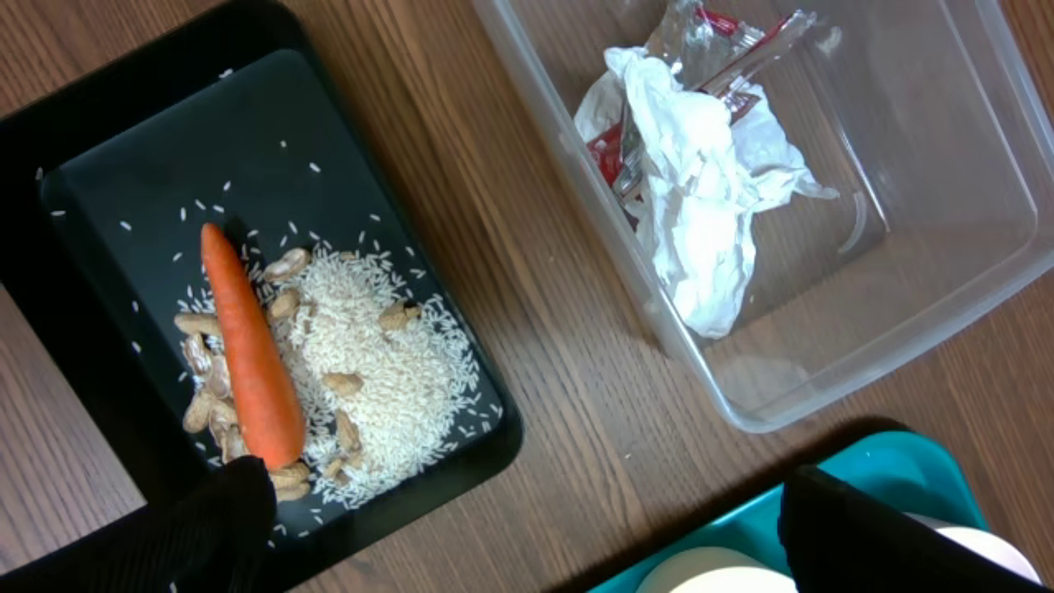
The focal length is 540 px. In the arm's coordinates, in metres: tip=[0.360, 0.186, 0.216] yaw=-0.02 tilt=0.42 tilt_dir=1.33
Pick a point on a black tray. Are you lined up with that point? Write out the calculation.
Black tray: at (129, 147)
Going straight down, the gripper lands at: (490, 338)
Error right in the picture ~ -0.199 m
Error up in the picture ~ 0.105 m
Picture right, in the arm's axes = (cos(yaw), sin(yaw)) = (cos(-0.02), sin(-0.02)) = (1.000, -0.020)
Picture up, in the arm's axes = (-sin(yaw), cos(yaw)) = (0.020, 1.000)
Move = error right * picture right + error up * picture up = -0.199 * (1.000, -0.020) + 0.105 * (0.020, 1.000) = (-0.197, 0.109) m
Target = tip + move = (0.360, 0.186) + (-0.197, 0.109) = (0.163, 0.295) m
Distance to move = sqrt((-0.197)**2 + 0.109**2) = 0.225 m
Lined up (within 0.02 m)? 0.225 >= 0.02, so no
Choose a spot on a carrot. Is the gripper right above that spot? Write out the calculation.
Carrot: at (261, 386)
Going straight down, the gripper lands at: (490, 338)
Error right in the picture ~ -0.121 m
Error up in the picture ~ -0.022 m
Picture right, in the arm's axes = (cos(yaw), sin(yaw)) = (cos(-0.02), sin(-0.02)) = (1.000, -0.020)
Picture up, in the arm's axes = (-sin(yaw), cos(yaw)) = (0.020, 1.000)
Move = error right * picture right + error up * picture up = -0.121 * (1.000, -0.020) + (-0.022) * (0.020, 1.000) = (-0.121, -0.020) m
Target = tip + move = (0.360, 0.186) + (-0.121, -0.020) = (0.239, 0.166) m
Distance to move = sqrt((-0.121)**2 + (-0.020)**2) = 0.123 m
Lined up (within 0.02 m)? 0.123 >= 0.02, so no
